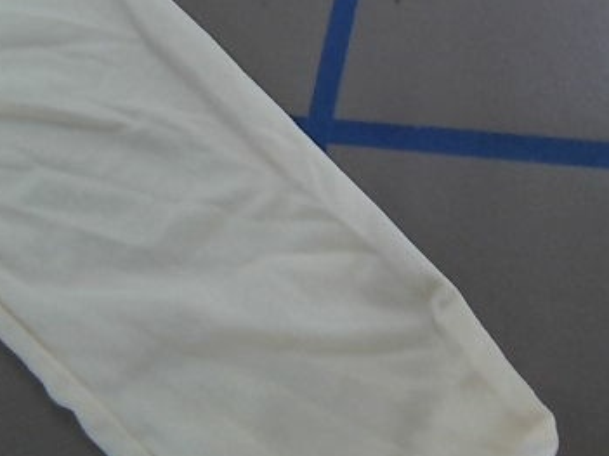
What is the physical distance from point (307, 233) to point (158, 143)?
0.07 m

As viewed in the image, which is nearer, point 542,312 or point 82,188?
point 542,312

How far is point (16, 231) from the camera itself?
1.046 feet

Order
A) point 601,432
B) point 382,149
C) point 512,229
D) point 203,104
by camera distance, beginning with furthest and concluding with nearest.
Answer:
1. point 203,104
2. point 382,149
3. point 512,229
4. point 601,432

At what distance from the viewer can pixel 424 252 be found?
10.73 inches

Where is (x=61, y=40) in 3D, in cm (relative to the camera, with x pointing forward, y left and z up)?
(34.2, 9.9, 7.7)

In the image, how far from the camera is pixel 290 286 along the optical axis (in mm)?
281

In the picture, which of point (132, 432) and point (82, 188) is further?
point (82, 188)

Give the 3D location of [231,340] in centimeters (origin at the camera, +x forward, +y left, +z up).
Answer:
(28.1, 2.4, -3.8)

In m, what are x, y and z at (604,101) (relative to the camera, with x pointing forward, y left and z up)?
(0.271, -0.105, 0.045)

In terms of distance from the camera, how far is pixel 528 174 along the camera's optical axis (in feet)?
0.89

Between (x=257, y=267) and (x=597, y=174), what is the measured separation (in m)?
0.12

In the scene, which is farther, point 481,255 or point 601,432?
point 481,255

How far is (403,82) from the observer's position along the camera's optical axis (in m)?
0.29

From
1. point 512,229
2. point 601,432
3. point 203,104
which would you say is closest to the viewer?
point 601,432

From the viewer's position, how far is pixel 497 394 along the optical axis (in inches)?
9.81

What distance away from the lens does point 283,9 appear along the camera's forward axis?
1.044 ft

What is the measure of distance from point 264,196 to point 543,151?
0.332ft

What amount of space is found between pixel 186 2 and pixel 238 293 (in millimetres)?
126

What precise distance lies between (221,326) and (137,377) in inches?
1.29

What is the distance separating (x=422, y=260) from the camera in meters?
0.27

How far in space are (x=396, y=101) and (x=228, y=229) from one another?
7.7 centimetres

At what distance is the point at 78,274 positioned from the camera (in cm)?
30.6
